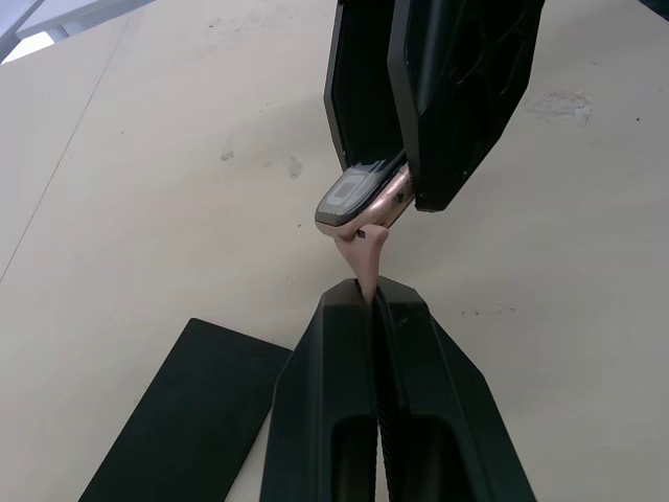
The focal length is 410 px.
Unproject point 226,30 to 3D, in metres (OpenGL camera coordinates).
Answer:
(-0.102, 0.217, -0.400)

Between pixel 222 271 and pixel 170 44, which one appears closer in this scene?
pixel 222 271

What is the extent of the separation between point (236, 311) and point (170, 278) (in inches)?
1.93

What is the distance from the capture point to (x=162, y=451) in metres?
0.155

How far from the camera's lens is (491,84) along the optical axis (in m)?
0.080

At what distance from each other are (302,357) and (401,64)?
56 millimetres

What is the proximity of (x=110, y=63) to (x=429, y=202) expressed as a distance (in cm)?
48.3

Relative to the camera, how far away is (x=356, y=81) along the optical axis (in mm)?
108

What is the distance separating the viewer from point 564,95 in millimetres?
212

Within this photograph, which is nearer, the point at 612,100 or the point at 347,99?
the point at 347,99

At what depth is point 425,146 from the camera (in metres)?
0.079

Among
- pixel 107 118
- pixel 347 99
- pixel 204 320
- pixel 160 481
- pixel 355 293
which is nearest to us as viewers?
pixel 355 293

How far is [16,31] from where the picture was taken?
823 mm

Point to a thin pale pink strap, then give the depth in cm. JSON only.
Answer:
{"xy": [366, 261], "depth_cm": 8.7}

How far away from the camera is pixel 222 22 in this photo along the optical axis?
417 millimetres

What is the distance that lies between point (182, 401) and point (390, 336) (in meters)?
0.127

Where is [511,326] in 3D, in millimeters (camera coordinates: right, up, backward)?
(65, -27, -146)

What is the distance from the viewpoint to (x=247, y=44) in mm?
366
